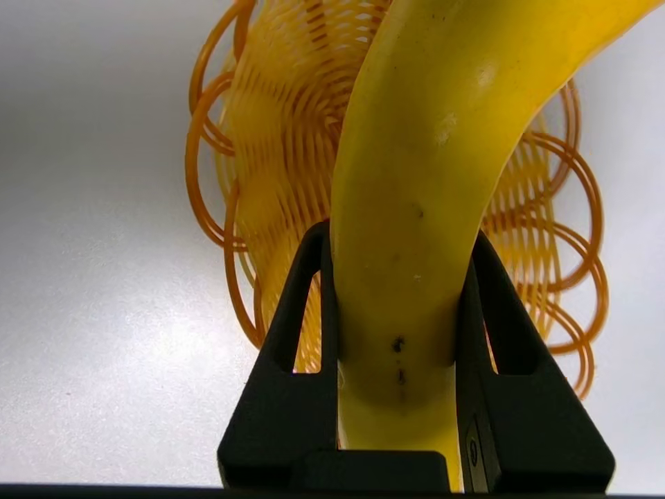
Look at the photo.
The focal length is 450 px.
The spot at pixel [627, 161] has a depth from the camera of 21.7 cm.
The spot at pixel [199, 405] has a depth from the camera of 19.7 cm.
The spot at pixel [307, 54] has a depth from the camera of 15.6 cm.
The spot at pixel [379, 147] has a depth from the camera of 8.1 cm.
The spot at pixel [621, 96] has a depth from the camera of 20.7 cm.
